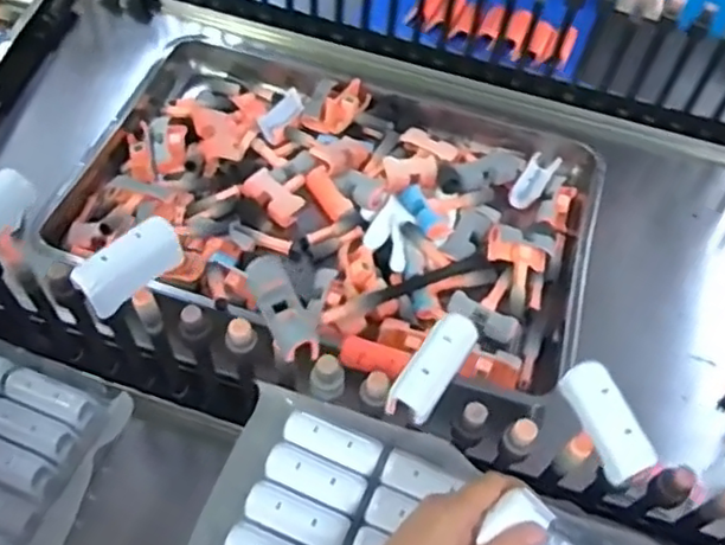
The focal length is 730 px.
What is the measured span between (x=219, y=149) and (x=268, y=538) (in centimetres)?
52.3

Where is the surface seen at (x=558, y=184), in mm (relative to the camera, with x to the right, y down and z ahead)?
(244, -110, 904)

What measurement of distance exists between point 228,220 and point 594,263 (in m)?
0.47

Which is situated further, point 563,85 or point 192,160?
point 563,85

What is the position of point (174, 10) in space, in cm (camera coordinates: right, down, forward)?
(-28.8, -40.2, 111.3)

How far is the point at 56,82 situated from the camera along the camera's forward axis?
110.6cm

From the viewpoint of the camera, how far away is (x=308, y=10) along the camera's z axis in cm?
105.2

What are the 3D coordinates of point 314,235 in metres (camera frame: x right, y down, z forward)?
(-0.056, -0.043, 0.842)

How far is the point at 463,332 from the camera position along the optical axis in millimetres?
485

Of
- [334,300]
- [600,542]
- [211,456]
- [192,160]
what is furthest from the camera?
[192,160]

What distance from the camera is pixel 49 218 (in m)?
0.80

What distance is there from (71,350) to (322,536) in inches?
13.45

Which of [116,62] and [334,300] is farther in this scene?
[116,62]

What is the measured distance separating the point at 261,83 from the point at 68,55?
332 mm

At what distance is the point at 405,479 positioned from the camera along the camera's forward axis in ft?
1.77

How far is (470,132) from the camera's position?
0.97 meters

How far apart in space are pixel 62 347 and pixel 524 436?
450 millimetres

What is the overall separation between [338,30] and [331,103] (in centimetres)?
19.7

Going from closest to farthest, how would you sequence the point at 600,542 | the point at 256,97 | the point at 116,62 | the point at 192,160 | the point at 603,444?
1. the point at 603,444
2. the point at 600,542
3. the point at 192,160
4. the point at 256,97
5. the point at 116,62

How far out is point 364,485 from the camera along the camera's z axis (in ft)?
1.76

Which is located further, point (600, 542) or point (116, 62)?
point (116, 62)

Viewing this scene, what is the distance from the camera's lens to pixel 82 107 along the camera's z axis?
3.708 ft

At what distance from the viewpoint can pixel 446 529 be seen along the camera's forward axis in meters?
0.45
